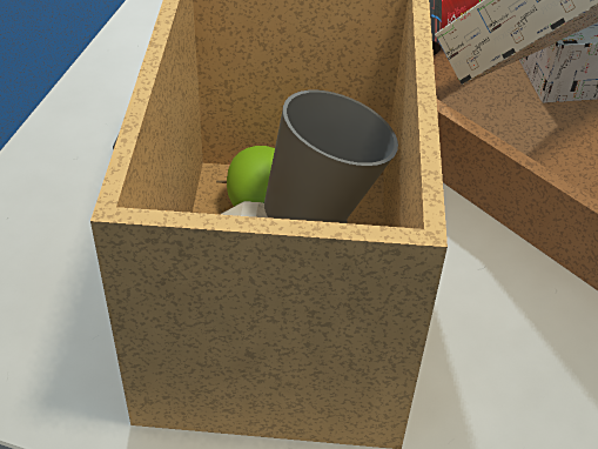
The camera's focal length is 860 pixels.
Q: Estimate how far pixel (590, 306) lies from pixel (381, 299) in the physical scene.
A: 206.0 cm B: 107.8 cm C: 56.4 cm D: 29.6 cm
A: D
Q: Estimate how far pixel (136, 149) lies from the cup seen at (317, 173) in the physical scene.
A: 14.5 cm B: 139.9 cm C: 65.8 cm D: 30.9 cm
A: A
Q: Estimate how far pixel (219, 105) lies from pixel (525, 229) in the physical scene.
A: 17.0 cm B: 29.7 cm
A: B
